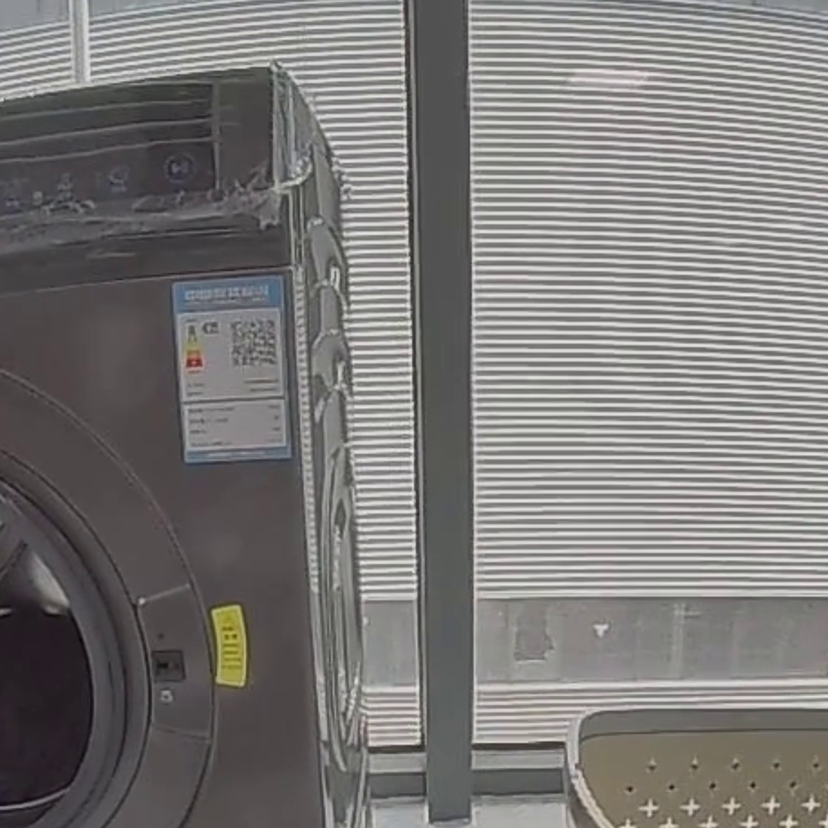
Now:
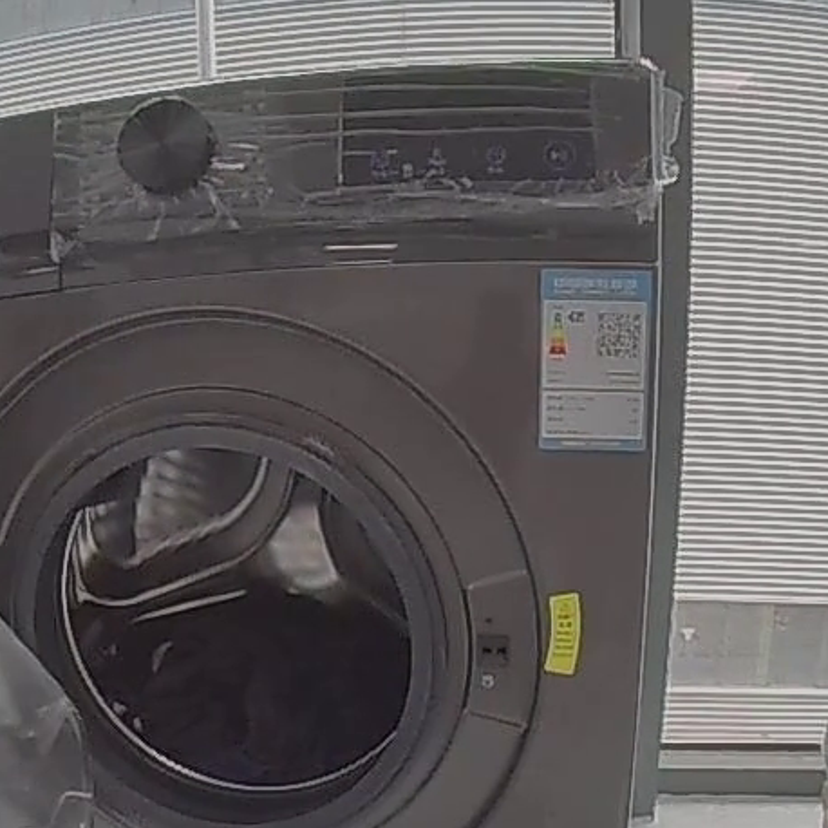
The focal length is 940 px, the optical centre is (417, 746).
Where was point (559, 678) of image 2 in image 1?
[231, 691]
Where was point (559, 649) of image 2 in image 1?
[228, 661]
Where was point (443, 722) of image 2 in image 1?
[134, 737]
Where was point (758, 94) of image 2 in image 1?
[546, 87]
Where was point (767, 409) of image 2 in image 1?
[568, 404]
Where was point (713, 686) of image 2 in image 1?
[531, 685]
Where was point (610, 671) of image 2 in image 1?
[279, 681]
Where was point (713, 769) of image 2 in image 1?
[534, 768]
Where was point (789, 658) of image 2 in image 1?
[607, 654]
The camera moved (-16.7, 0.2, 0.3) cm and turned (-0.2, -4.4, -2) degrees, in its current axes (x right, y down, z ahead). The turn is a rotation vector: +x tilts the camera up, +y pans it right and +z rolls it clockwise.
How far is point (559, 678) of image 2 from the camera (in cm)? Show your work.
Same point in image 1: (231, 691)
Lens distortion: small
Without the rotation = (231, 691) rotated by (0.2, 4.4, 2) degrees = (307, 683)
Shift in x = 307 - 559 = -252 px
Pixels from centre = 307 - 417 = -110 px
Depth = (focal length · move right - pixels from centre · move ahead) / shift = (940 · (-16.7) - (-110) · 0.3) / (-252) = (-15698 - (-33)) / (-252) = -15665 / (-252) = 62.2 cm
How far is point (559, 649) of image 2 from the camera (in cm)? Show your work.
Same point in image 1: (228, 661)
Lens distortion: small
Without the rotation = (228, 661) rotated by (0.2, 4.4, 2) degrees = (305, 654)
Shift in x = 305 - 559 = -254 px
Pixels from centre = 305 - 417 = -112 px
Depth = (focal length · move right - pixels from centre · move ahead) / shift = (940 · (-16.7) - (-112) · 0.3) / (-254) = (-15698 - (-33.6)) / (-254) = -15664.4 / (-254) = 61.7 cm
